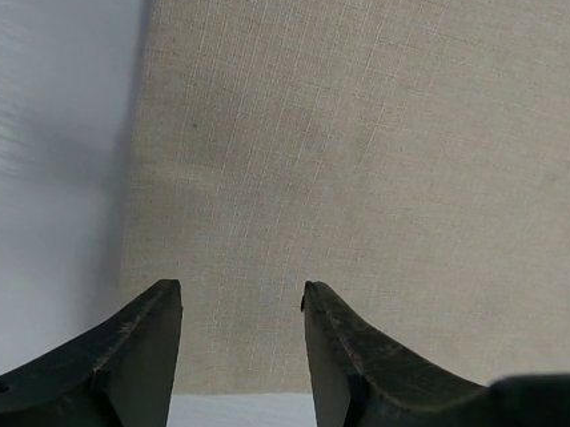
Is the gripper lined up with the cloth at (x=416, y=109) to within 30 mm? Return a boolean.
false

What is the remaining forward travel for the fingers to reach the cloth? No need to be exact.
73 mm

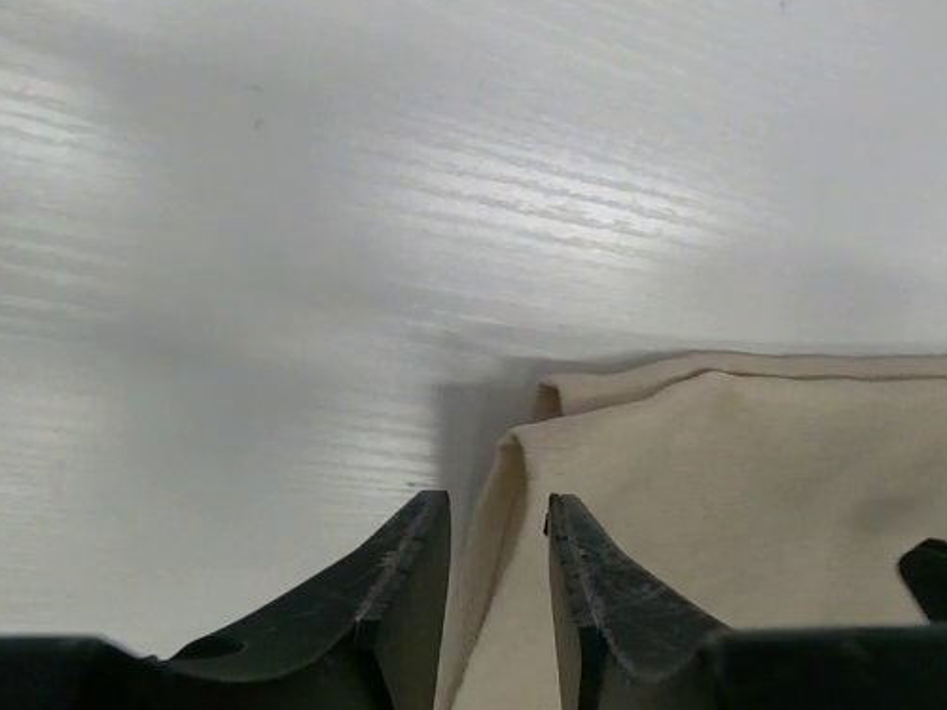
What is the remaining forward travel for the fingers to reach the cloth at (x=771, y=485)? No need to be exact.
64 mm

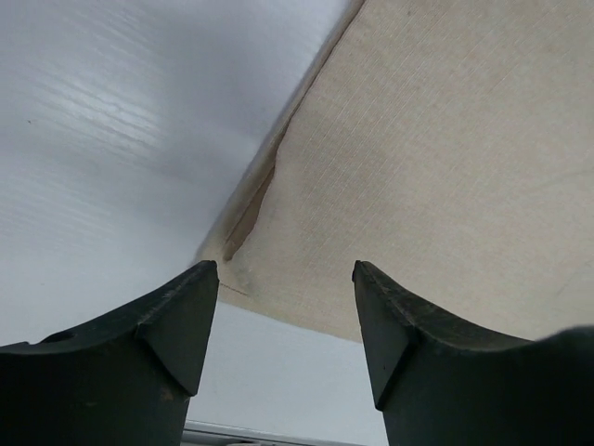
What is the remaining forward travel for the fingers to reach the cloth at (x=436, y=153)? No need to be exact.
75 mm

